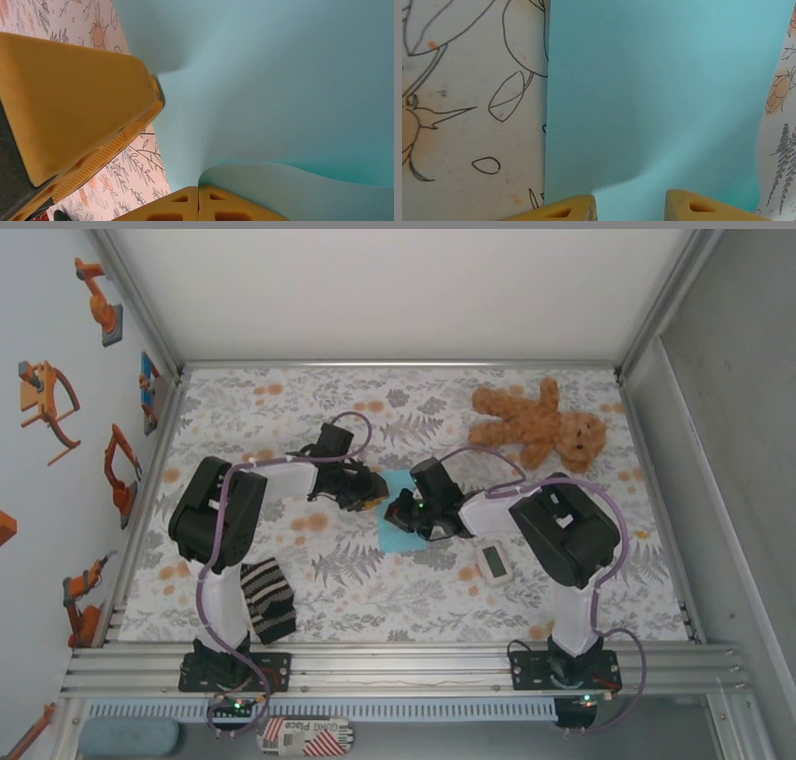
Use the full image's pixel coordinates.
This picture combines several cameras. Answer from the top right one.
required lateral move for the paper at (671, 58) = right
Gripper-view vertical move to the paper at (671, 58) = up
